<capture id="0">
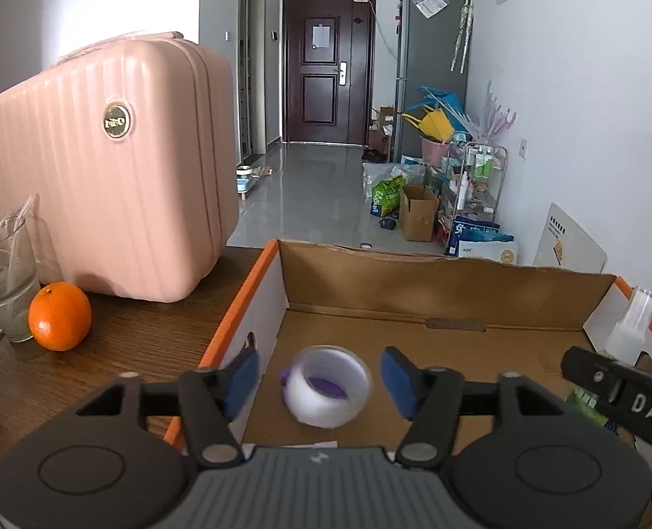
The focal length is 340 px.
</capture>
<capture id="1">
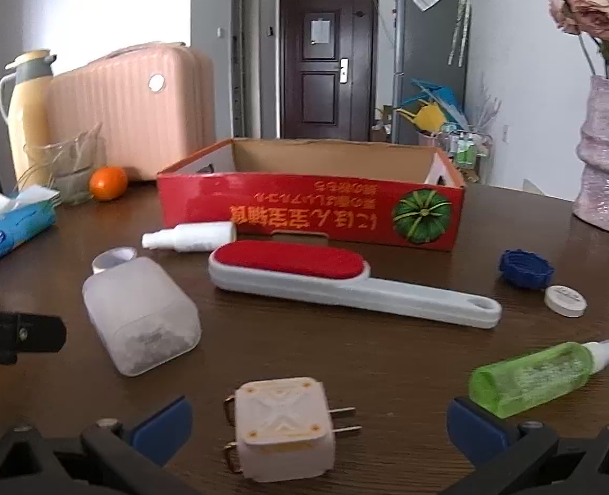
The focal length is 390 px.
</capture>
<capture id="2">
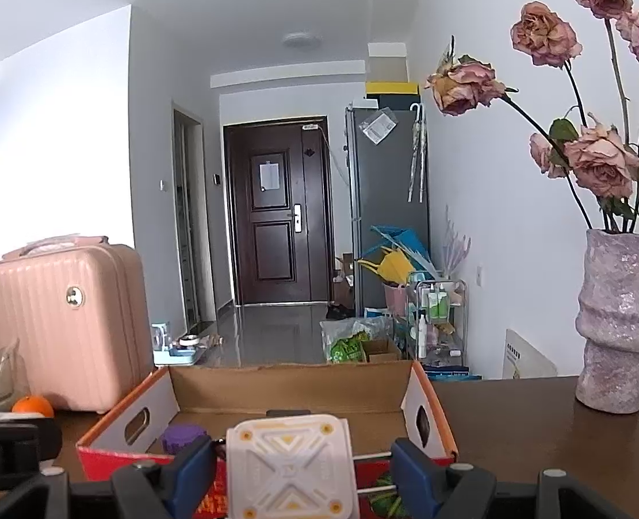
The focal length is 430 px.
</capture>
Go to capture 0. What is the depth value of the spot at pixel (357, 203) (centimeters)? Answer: I'd say 260.8 centimetres.
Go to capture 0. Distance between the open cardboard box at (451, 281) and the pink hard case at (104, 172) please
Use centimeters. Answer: Close to 28.9 centimetres.
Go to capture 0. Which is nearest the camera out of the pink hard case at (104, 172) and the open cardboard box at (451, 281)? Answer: It's the pink hard case.
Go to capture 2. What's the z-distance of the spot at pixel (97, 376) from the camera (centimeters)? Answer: The depth is 50.3 centimetres.
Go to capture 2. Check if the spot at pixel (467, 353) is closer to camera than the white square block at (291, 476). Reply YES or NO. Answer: NO
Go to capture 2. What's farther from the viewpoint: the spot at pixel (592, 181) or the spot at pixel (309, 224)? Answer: The farther one is the spot at pixel (309, 224).
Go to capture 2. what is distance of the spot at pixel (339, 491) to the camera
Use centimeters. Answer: Roughly 10.9 centimetres.
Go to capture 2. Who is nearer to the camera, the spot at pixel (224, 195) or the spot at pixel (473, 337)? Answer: The spot at pixel (473, 337) sits closer.
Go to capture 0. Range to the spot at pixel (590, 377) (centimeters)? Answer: Depth: 11.7 centimetres.
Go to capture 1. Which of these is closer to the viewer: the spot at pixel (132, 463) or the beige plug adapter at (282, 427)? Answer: The spot at pixel (132, 463) sits closer.
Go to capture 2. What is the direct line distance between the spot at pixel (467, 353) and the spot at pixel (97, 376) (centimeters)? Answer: 182.2 centimetres or so.
